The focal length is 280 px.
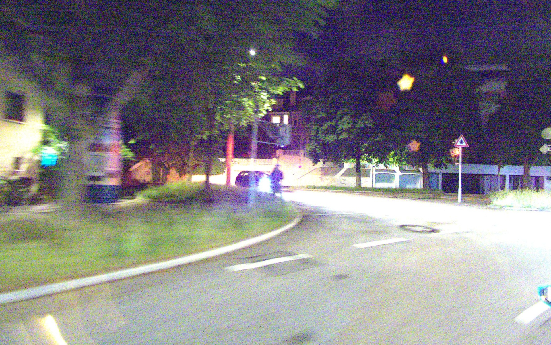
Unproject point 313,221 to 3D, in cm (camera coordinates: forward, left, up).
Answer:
(882, -113, -140)

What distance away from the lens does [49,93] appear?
551cm

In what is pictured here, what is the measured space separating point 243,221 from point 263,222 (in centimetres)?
52

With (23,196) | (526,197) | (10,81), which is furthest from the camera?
(526,197)

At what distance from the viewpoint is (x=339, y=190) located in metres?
23.3

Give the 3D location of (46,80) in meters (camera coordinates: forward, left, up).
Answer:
(5.52, 4.52, 1.76)

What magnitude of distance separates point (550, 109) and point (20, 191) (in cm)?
3489

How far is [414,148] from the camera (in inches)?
961

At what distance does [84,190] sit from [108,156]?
4.25 feet

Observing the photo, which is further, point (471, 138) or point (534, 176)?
point (534, 176)

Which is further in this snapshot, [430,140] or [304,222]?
[430,140]

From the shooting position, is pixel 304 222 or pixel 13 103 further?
pixel 13 103

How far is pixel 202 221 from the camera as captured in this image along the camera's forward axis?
6981 millimetres

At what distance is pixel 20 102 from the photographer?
14240mm

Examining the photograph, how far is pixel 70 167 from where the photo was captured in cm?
564

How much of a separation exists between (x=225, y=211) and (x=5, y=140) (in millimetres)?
11002

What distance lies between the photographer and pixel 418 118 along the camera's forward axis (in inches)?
951

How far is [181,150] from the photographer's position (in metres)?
39.6

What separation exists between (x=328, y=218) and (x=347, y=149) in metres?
19.9

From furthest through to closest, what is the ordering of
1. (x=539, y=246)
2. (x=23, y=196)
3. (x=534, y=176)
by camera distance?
(x=534, y=176)
(x=23, y=196)
(x=539, y=246)

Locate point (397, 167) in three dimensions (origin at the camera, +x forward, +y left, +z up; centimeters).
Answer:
(3594, -1524, 90)

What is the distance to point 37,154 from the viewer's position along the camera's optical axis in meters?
13.2

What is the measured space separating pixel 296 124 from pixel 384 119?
2137 cm
